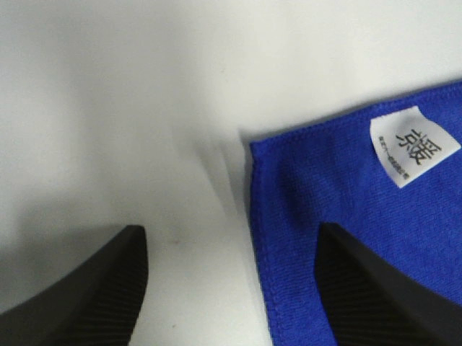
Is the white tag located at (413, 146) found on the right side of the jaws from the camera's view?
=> Yes.
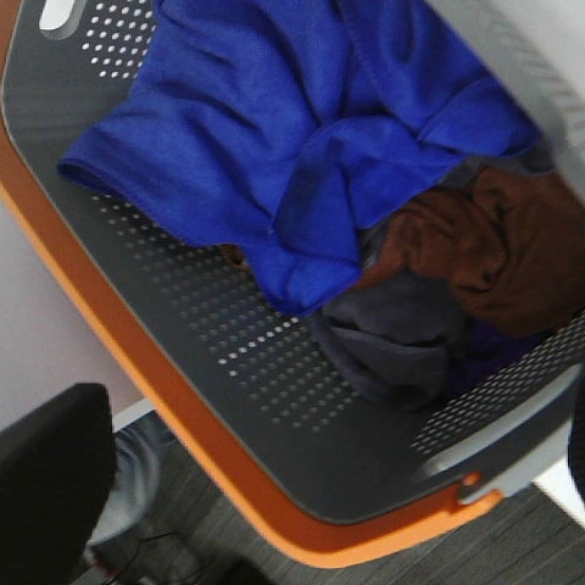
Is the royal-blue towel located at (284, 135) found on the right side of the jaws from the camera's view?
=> No.
